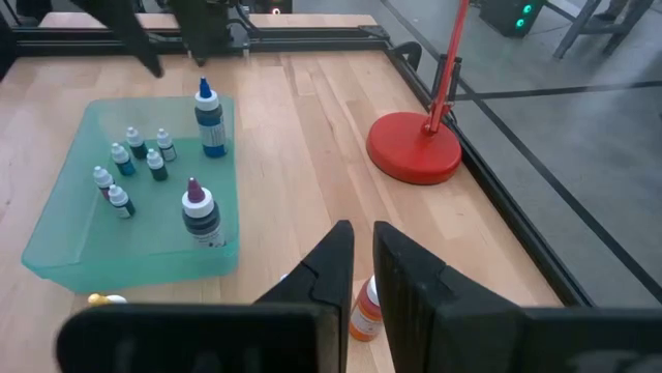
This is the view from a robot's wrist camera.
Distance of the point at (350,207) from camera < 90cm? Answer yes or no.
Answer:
yes
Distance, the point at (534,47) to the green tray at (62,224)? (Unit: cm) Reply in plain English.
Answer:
Looks like 401.0cm.
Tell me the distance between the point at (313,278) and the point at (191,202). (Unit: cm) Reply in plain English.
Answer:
Estimated: 27.1cm.
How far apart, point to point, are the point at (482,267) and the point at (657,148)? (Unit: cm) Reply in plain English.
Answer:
287.9cm
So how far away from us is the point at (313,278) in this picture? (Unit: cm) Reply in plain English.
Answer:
Roughly 6.9cm from the viewpoint.
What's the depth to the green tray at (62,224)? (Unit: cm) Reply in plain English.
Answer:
About 34.9cm from the camera.
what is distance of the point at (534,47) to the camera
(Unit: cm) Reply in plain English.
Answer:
It's 330.1cm away.
